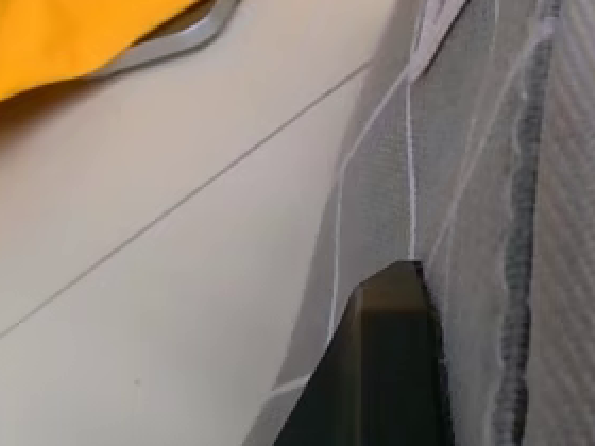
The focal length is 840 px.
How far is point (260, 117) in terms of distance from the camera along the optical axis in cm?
26.9

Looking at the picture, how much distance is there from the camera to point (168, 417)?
0.181m

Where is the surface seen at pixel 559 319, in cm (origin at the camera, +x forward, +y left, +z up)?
(5.8, -1.8, -0.7)

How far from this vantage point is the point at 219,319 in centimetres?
20.0

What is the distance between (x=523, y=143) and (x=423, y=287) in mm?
21

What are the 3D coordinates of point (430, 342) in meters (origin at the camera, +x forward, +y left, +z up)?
(0.071, -0.011, -0.010)

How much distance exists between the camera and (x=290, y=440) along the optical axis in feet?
0.238

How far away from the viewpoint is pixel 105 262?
246 mm

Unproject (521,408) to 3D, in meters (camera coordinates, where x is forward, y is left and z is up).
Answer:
(0.059, -0.016, -0.013)

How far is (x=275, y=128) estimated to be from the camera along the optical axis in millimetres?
259

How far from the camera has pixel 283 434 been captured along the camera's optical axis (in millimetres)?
74

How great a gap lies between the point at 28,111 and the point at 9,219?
81mm

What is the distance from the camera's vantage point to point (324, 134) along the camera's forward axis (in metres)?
0.243

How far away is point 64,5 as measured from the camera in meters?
0.341

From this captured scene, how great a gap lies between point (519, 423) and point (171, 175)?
0.716 ft
